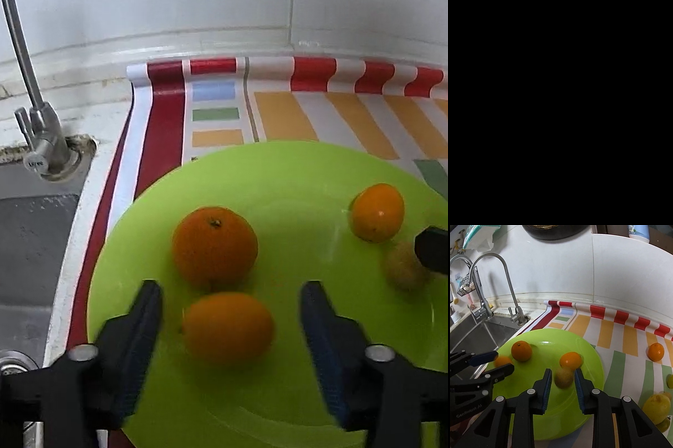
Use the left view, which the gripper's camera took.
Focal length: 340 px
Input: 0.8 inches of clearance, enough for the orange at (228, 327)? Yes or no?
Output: no
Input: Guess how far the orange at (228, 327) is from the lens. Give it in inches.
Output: Close to 4.9 inches.
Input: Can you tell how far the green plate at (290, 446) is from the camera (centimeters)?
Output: 11.1 centimeters from the camera.
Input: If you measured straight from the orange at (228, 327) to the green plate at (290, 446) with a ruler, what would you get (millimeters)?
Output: Straight line: 59 millimeters.
